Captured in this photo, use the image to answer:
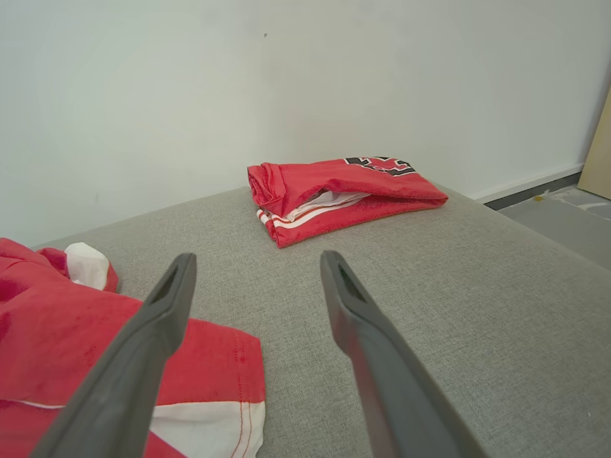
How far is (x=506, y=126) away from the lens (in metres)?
0.812

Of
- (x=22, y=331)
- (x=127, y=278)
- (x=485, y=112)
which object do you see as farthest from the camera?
(x=485, y=112)

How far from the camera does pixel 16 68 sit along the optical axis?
17.28 inches

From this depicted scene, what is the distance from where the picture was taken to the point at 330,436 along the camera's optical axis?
0.165m

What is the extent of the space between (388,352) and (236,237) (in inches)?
10.89

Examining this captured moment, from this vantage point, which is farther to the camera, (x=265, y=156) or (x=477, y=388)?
(x=265, y=156)

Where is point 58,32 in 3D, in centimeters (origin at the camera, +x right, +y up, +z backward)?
(-38.0, 30.5, -44.4)

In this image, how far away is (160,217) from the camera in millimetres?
411

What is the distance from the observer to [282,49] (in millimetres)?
571

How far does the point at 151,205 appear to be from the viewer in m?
0.590

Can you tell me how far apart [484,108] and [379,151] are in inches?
10.58

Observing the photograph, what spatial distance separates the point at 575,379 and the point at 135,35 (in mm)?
657

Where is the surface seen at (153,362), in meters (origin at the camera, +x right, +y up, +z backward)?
(-0.036, -0.031, -0.067)

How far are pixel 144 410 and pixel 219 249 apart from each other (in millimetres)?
260

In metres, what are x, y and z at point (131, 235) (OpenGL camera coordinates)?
(-0.220, -0.006, -0.369)

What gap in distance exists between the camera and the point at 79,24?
0.451 meters

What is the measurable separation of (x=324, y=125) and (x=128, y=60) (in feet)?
1.215

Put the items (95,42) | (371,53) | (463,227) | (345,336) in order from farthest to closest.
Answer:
(371,53) > (95,42) > (463,227) > (345,336)

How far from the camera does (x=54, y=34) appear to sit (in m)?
0.444

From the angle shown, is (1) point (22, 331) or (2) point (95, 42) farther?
(2) point (95, 42)

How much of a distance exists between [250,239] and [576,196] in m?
1.005

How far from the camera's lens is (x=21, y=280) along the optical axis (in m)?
0.191

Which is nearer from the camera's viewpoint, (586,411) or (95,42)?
(586,411)
